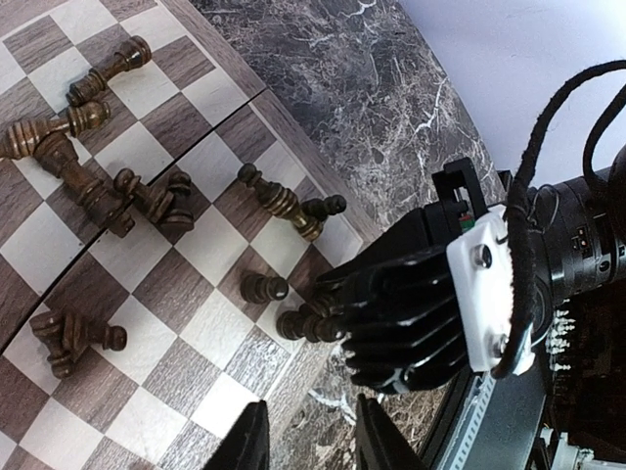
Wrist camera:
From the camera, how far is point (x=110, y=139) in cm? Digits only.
13.8
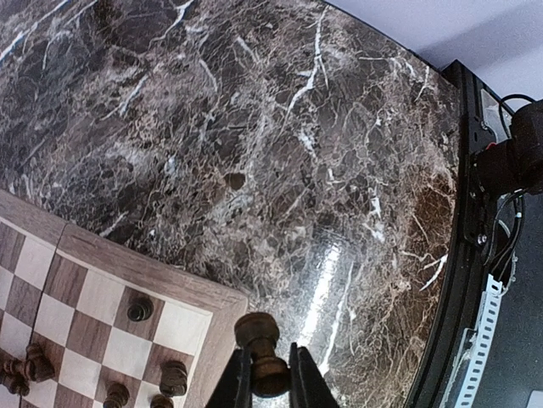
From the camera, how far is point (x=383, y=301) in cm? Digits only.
24.5
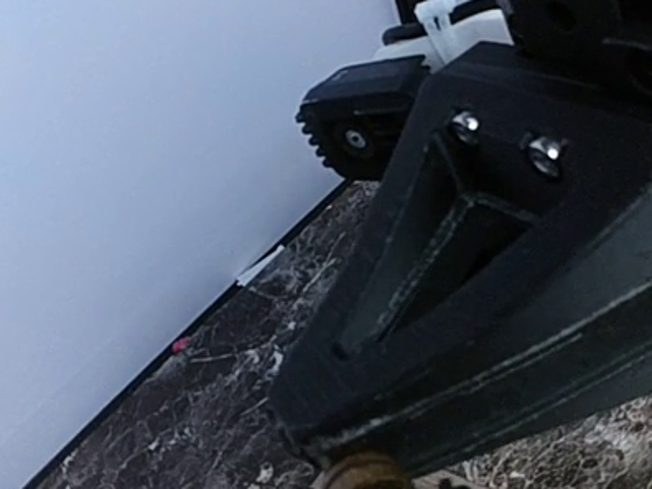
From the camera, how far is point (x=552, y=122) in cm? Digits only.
8.8
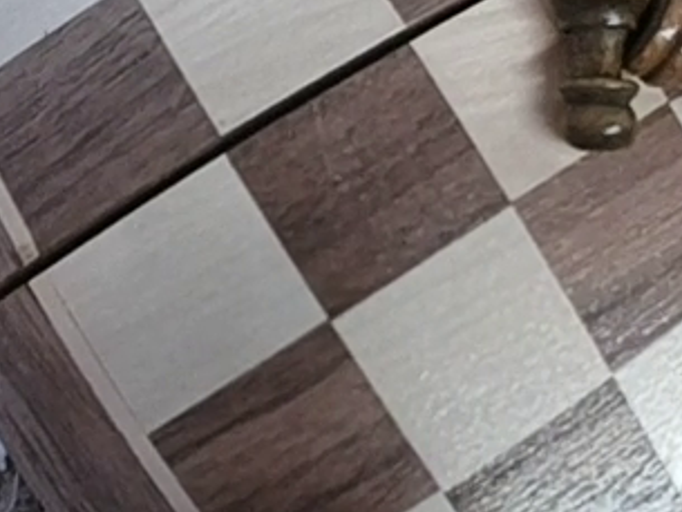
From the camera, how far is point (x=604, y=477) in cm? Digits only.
10.8
